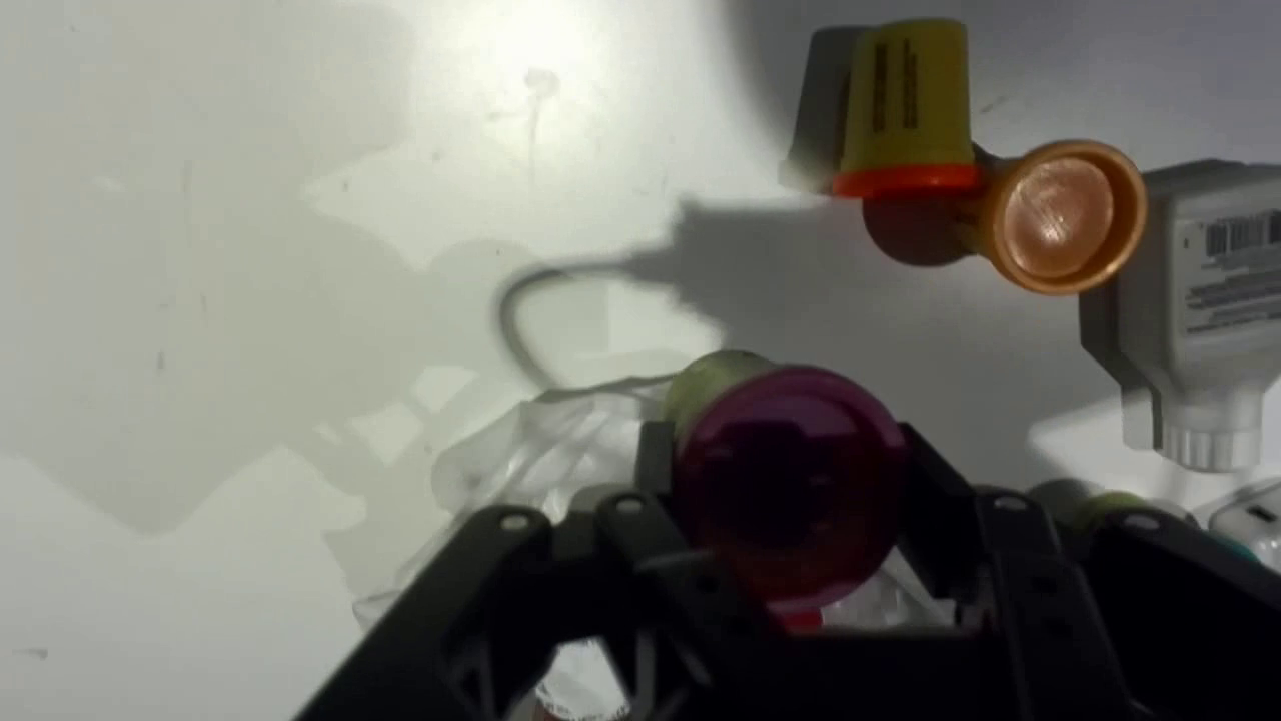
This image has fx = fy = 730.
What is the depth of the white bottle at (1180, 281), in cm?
28.9
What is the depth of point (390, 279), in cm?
31.1
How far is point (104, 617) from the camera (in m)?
0.364
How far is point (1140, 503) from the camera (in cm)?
32.9
